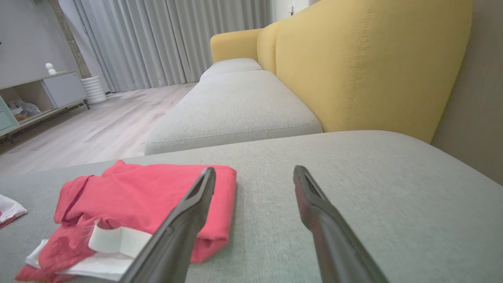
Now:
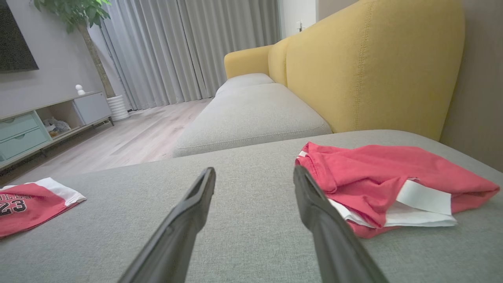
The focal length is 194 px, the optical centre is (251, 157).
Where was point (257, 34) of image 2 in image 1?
[246, 15]
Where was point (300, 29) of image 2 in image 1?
[291, 13]
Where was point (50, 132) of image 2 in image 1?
[17, 115]
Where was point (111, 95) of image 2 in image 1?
[86, 76]
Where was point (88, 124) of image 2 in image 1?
[60, 107]
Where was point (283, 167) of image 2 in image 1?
[267, 177]
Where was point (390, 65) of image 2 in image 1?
[389, 59]
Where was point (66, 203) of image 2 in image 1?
[1, 218]
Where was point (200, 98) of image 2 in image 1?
[184, 82]
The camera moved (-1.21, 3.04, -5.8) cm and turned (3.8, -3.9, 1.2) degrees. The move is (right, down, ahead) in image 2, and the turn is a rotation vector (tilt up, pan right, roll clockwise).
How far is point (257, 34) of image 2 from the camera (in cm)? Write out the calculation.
Same point in image 1: (246, 15)
Lens distortion: small
Without the rotation = (246, 15) rotated by (-3.8, 3.9, -1.2) degrees = (256, 34)
Shift in x = 256 - 257 = -1 px, too small to triangulate
Depth by eye ~ 315.4 cm
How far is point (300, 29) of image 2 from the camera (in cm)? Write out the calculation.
Same point in image 1: (291, 13)
Lens distortion: small
Without the rotation = (291, 13) rotated by (-3.8, 3.9, -1.2) degrees = (300, 29)
Shift in x = 300 - 300 = 0 px, too small to triangulate
Depth by eye ~ 198.2 cm
